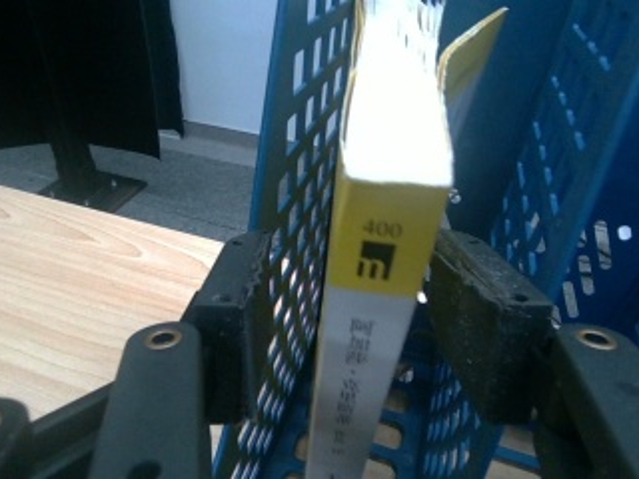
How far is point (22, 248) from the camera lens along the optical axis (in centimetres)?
36.9

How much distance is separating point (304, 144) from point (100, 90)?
1.40m

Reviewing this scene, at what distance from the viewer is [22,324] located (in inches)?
12.09

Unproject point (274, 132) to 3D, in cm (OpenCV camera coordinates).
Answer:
(-1.3, -3.0, 12.4)

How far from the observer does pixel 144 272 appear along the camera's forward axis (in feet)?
1.17

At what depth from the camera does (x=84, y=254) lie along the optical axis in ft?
1.21

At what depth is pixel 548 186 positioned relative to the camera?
137 mm

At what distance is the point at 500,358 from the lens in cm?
7.4

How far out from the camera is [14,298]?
0.33m

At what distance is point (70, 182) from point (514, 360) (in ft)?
5.50

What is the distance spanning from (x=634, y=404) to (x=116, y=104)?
1.51 metres

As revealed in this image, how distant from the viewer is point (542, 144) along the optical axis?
0.519 ft

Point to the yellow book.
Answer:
(378, 290)

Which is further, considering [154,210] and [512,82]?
[154,210]

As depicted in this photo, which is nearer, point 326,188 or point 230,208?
point 326,188

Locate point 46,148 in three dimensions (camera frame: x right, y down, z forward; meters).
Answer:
(-1.120, -0.374, 1.759)

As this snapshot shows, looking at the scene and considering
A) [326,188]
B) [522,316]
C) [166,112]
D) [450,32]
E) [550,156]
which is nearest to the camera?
[522,316]

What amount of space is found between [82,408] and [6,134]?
1.64 metres
